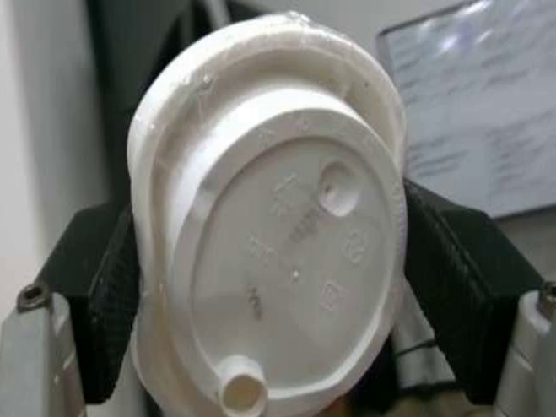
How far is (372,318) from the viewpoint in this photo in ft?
0.402

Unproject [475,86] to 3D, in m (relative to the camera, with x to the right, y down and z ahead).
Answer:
(1.073, -0.503, 2.320)

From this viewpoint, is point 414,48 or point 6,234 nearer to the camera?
point 6,234

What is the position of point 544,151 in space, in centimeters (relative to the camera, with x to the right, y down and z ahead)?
(140.7, -23.0, 229.3)

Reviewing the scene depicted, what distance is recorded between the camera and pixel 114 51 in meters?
0.723

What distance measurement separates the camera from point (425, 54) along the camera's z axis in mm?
2357

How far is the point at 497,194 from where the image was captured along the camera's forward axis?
233.3 centimetres

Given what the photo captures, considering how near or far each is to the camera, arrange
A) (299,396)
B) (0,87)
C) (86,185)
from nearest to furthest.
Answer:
(299,396)
(0,87)
(86,185)

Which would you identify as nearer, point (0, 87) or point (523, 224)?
point (0, 87)

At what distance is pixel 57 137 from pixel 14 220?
145mm

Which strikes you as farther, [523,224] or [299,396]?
[523,224]

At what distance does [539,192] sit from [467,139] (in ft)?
1.362

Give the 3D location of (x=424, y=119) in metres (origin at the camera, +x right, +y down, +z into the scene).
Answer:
(0.819, -0.377, 2.370)

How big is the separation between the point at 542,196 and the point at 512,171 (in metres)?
0.176

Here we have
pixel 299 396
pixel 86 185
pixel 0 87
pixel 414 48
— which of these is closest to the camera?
pixel 299 396

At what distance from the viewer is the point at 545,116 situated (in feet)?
7.481

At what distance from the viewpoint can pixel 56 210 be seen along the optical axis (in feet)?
2.379

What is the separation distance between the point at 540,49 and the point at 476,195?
2.168ft

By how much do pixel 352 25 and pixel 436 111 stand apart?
620mm

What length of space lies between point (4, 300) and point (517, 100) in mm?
2449

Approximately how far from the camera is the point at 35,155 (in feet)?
2.262

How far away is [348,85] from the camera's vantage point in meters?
0.119

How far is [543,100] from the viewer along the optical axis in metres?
2.277
